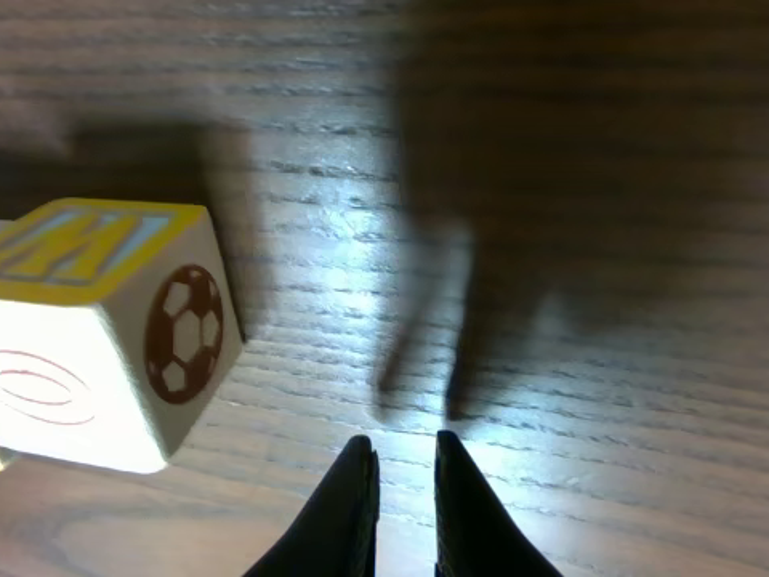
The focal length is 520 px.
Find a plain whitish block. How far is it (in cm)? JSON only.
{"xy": [76, 313], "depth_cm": 6.2}
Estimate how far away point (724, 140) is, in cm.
6.2
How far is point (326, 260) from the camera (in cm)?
8.5
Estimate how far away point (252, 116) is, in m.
0.07
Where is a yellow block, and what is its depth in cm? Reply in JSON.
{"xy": [69, 250], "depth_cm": 7.2}
